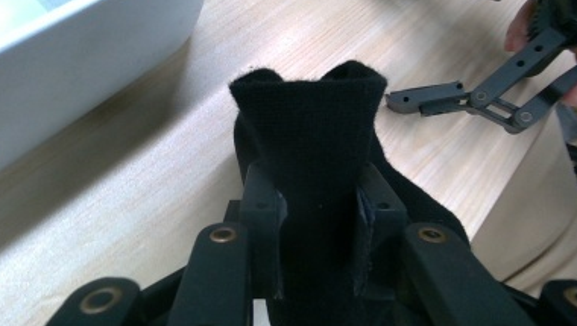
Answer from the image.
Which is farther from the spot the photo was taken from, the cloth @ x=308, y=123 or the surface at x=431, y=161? The more distant is the surface at x=431, y=161.
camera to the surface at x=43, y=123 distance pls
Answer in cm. About 11.1 cm.
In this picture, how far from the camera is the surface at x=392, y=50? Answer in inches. The camera is 8.5 in from the surface at x=392, y=50.
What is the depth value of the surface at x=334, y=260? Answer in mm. Around 93 mm.
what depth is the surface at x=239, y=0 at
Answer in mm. 179 mm.
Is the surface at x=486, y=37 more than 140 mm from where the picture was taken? yes
